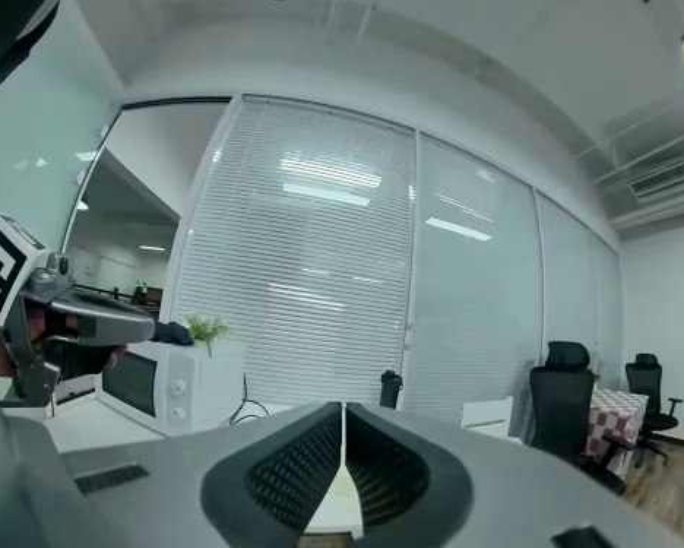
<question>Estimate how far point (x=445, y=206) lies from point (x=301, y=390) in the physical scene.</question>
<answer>Roughly 121.7 centimetres.</answer>
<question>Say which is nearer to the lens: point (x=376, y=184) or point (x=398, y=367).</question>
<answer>Point (x=398, y=367).</answer>
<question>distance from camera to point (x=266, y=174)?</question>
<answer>Roughly 104.1 centimetres.</answer>
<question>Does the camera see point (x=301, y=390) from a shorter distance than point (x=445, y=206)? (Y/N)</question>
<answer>Y.</answer>
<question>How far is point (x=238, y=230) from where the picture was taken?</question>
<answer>Roughly 96.5 centimetres.</answer>
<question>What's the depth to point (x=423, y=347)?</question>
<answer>Roughly 99.3 centimetres.</answer>
